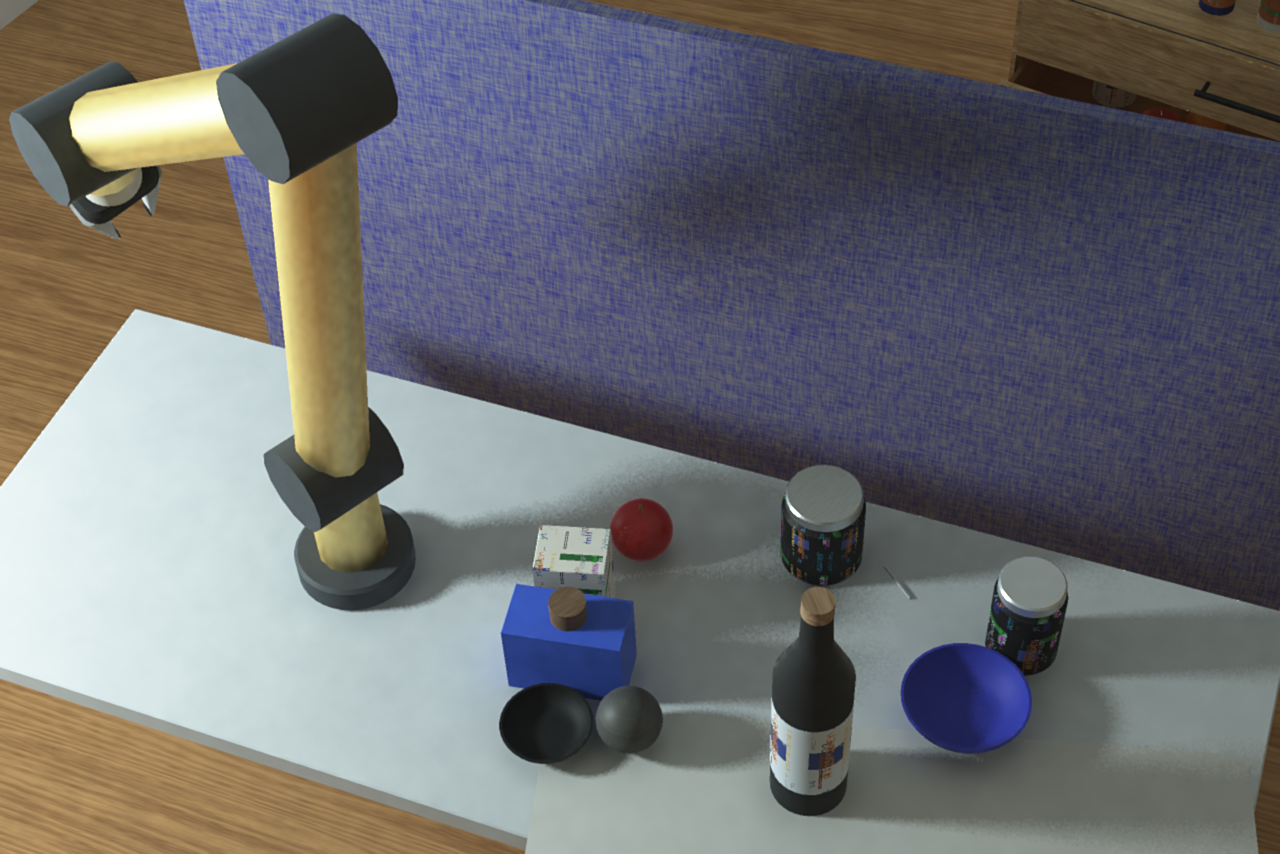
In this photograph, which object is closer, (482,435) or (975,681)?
(975,681)

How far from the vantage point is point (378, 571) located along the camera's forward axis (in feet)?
6.84

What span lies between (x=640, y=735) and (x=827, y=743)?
203 mm

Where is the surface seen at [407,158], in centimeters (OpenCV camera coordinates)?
(-28.6, -33.0, 241.8)

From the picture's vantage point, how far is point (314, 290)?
1702 mm

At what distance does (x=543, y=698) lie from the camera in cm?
200.0

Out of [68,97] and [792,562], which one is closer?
[68,97]

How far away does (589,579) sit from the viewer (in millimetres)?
1984

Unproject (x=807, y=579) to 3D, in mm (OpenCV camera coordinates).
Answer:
(177, 161, 2085)

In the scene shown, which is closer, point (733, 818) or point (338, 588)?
point (733, 818)

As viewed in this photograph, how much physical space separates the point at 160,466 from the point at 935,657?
0.90m

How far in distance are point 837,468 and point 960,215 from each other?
327 mm

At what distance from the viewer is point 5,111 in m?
4.11

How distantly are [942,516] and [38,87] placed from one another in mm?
2460

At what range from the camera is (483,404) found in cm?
228.3

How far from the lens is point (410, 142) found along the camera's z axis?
94.31 inches

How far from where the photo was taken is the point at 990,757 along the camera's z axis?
76.68 inches

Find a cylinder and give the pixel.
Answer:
[567,609]
